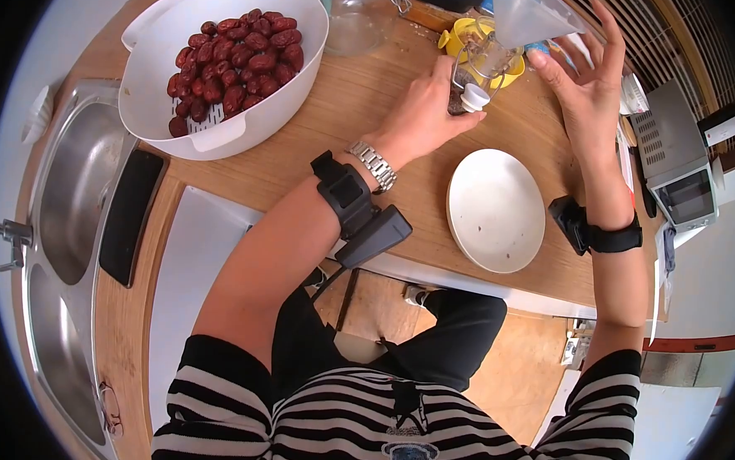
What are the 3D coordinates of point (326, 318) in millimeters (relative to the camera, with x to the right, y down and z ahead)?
(-159, 343, 948)

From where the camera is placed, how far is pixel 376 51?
301mm

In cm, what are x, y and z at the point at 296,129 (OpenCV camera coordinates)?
(-8.2, -11.3, 26.7)

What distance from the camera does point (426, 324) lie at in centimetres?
103.4

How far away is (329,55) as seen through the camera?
0.284 m

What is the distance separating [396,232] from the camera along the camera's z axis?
223 millimetres

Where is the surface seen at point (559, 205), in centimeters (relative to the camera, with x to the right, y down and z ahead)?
(20.1, -2.3, 21.4)

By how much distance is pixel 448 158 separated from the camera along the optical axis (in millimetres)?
295

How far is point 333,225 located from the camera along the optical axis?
0.216m

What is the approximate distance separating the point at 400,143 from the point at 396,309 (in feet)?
2.905

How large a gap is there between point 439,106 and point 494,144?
0.499 feet

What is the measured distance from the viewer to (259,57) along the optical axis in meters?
0.223

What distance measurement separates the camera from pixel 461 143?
30.1cm

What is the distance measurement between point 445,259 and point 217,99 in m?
0.324

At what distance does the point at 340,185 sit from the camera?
20.3 centimetres
